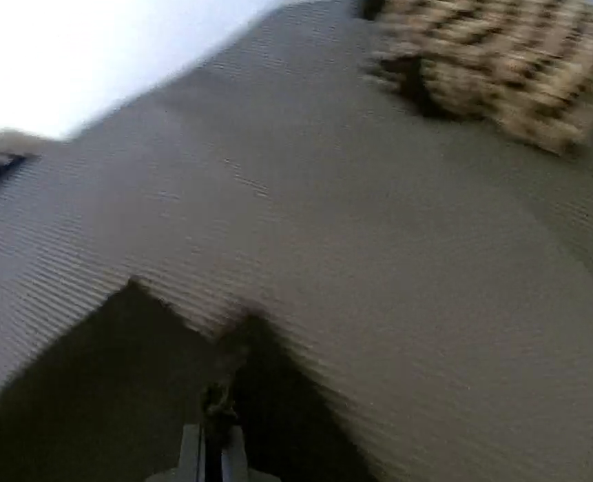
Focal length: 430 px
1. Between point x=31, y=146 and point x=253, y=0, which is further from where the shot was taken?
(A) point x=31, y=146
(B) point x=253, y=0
(B)
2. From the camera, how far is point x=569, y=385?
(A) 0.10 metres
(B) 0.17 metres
(B)
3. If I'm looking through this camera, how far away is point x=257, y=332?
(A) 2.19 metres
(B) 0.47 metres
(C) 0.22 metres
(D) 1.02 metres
(C)
